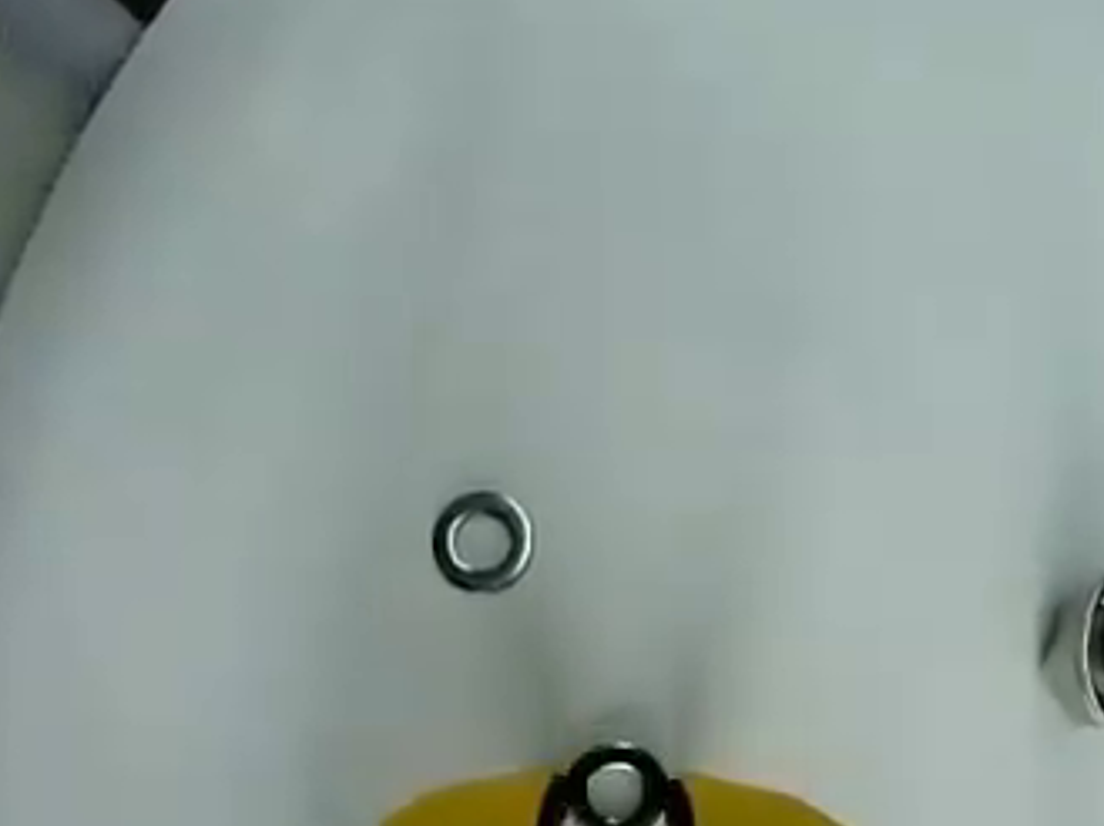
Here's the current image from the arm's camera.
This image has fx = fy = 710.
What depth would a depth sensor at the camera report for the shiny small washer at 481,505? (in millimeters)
133
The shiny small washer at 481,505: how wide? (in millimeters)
18
